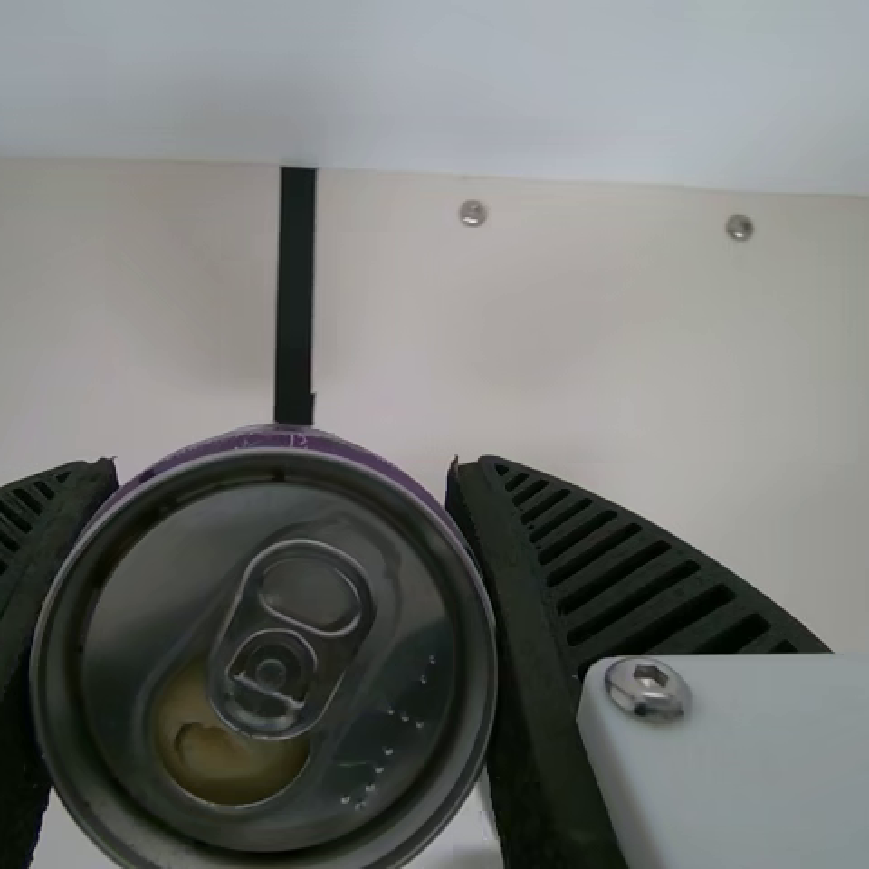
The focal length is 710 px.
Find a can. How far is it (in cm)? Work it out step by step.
Position in the image: (267, 659)
Edges: (33, 647), (493, 647)
Apparent size = 493 − 33 = 460 px
True size ≈ 5.3 cm
Distance = focal length × true size / apparent size = 710 × 5.3 / 460 = 8.2 cm
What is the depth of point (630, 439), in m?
0.35
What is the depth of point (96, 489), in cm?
10.7
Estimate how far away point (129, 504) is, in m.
0.09
